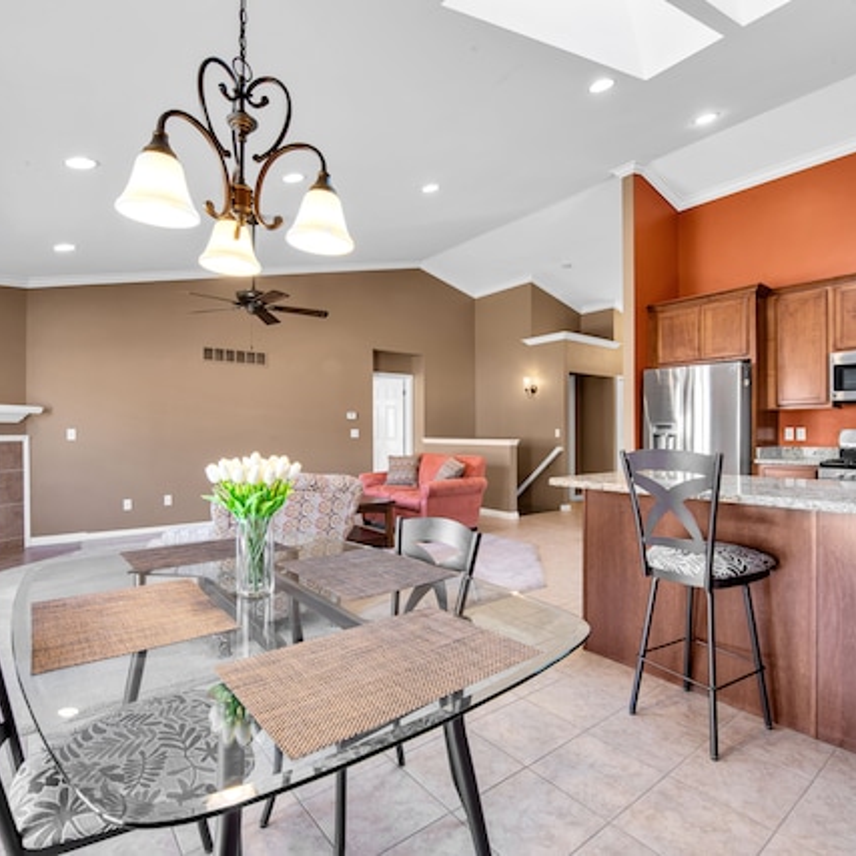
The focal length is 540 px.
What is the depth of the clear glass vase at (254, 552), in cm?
155.0
